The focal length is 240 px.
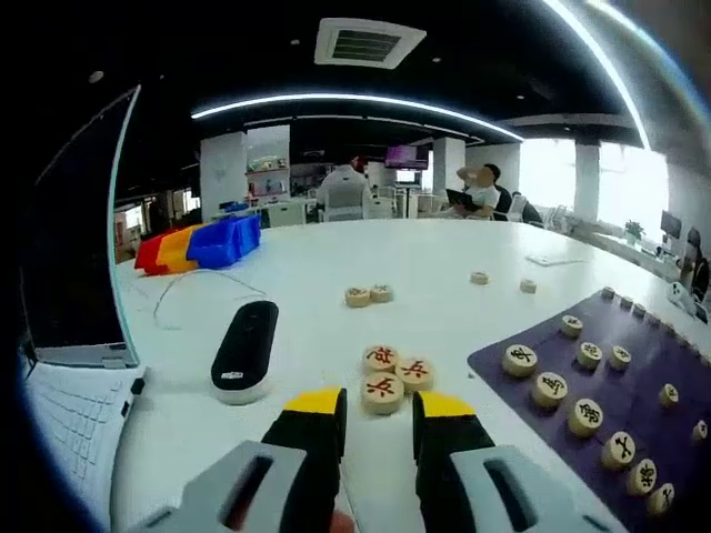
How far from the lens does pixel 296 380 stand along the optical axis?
0.488 feet

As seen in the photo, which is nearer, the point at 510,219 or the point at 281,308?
the point at 281,308

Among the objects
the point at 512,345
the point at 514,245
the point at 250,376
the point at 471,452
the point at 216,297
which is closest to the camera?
the point at 471,452

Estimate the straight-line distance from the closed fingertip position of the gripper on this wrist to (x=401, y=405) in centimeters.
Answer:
3.1

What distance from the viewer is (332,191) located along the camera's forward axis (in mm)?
2359

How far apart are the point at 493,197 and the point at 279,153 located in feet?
10.35

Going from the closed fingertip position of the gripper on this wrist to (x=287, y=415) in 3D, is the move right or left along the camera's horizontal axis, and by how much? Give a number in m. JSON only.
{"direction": "left", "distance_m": 0.031}

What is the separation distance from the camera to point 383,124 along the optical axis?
15.748 feet

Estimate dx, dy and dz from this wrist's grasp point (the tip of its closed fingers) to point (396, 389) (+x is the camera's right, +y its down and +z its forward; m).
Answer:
(0.017, 0.012, 0.009)

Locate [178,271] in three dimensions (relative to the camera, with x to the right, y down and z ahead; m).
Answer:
(-0.408, -0.031, 0.368)

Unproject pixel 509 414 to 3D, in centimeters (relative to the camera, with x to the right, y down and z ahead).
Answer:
(8.6, 8.1, 11.3)

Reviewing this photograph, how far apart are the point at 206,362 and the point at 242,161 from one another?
202.07 inches

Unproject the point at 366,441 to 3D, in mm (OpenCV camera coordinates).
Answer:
(-3, 83, 106)

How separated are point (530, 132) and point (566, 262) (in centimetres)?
555.2

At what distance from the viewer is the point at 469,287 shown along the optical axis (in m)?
0.30

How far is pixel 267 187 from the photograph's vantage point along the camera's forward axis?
3117 millimetres

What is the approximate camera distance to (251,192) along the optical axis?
10.072 feet

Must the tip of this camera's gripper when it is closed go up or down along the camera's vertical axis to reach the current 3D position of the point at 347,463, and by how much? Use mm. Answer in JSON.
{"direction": "down", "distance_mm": 39}

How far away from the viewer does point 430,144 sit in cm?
606.3

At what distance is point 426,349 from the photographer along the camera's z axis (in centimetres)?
18.2

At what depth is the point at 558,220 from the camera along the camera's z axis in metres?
3.35

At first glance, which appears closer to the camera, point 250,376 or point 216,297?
point 250,376

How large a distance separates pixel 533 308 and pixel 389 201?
10.270ft

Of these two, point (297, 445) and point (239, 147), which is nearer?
point (297, 445)

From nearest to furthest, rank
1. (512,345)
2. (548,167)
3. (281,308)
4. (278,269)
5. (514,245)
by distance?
(512,345) < (281,308) < (278,269) < (514,245) < (548,167)

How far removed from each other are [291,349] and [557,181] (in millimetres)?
5604

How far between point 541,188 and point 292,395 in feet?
19.00
